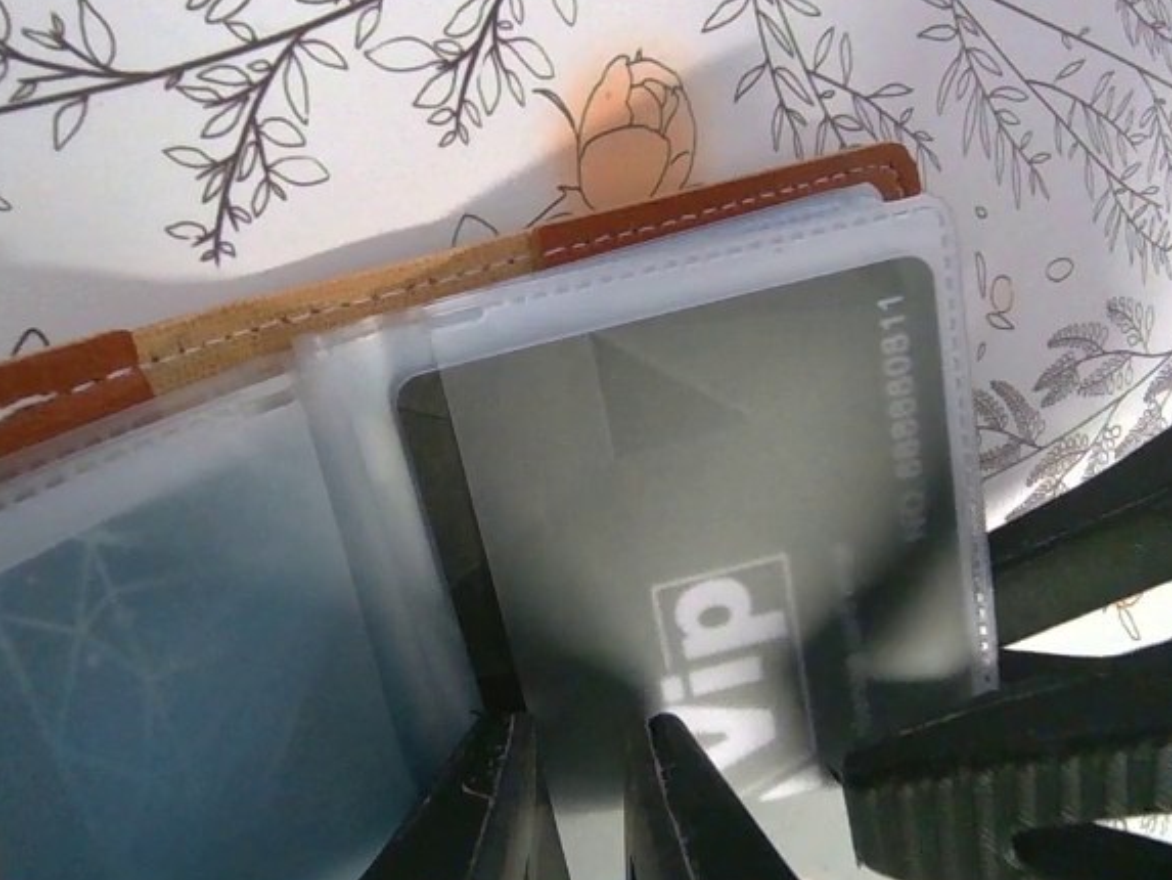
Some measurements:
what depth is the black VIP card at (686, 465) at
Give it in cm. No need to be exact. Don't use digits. nine centimetres
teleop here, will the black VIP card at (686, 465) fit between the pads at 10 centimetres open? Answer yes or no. yes
